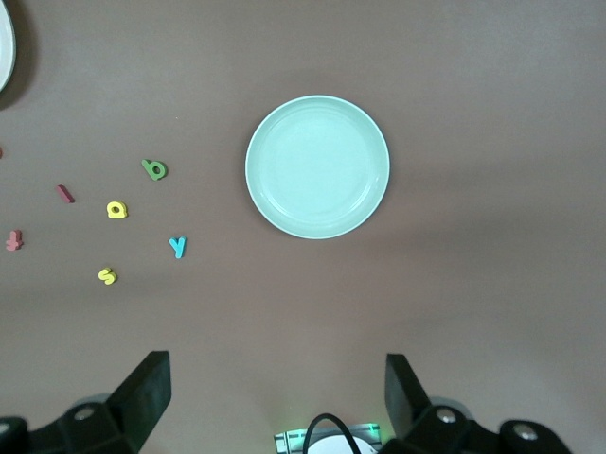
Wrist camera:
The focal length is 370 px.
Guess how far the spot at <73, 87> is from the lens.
48.9 cm, roughly.
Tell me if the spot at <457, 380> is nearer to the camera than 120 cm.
yes
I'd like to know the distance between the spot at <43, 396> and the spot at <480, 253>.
Somewhere around 79.0 cm.
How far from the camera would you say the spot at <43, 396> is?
64.5 cm from the camera.
